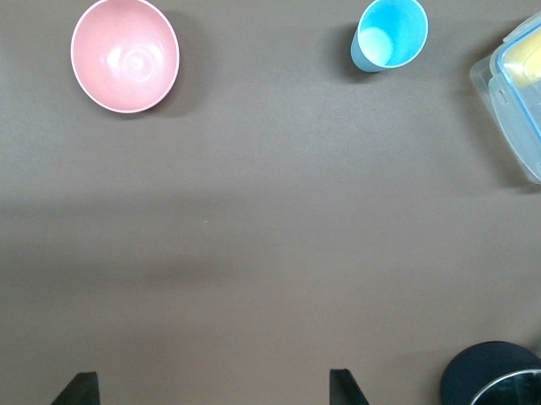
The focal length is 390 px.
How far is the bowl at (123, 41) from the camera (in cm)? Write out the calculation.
True span ≈ 13.2 cm
Edge pixels: (71, 54), (178, 54)
Span in the image = 178 - 71 = 107 px
Distance = focal length * true span / span in the image = 390 * 13.2 / 107 = 48.1 cm
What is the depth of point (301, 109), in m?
0.526
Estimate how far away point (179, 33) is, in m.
0.513
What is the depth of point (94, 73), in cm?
50.0
